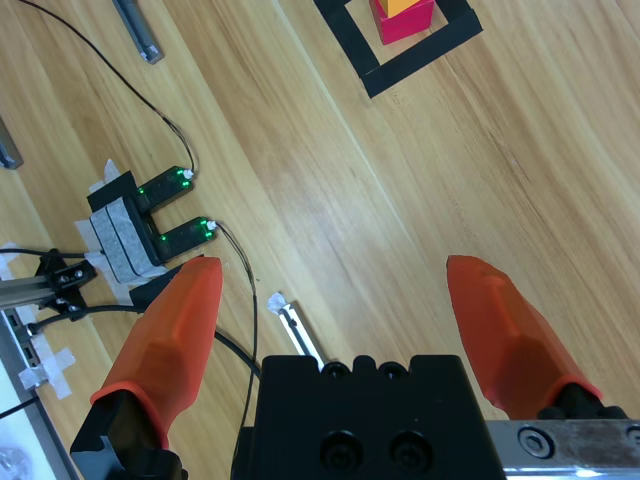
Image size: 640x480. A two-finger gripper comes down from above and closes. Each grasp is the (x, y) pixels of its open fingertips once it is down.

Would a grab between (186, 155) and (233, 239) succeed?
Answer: No

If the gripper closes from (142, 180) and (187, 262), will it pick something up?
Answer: Yes

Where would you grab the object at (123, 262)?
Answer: [[138, 183], [179, 268]]

